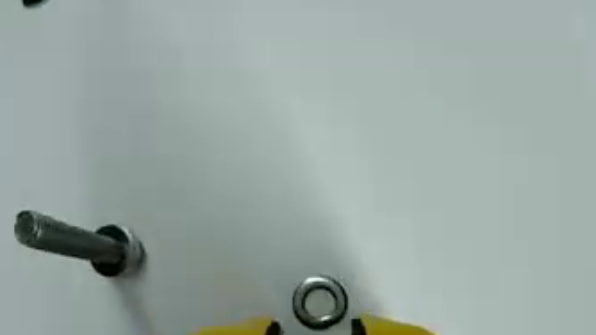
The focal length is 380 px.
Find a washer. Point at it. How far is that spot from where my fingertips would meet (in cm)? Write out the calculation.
Where the fingertips would meet: pixel (331, 310), depth ≈ 12.8 cm
Washer: pixel (316, 284), depth ≈ 13.4 cm
Forward = object depth − fingertip depth = 13.4 − 12.8 = 0.6 cm
Right of the fingertips ≈ -0.5 cm
Down from the fingertips ≈ -0.8 cm
Total distance = √(forward² + right² + down²) = √(0.6² + (-0.5)² + (-0.8)²) = 1.1 cm
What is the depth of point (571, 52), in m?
0.17
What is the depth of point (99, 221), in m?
0.14
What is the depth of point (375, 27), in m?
0.17
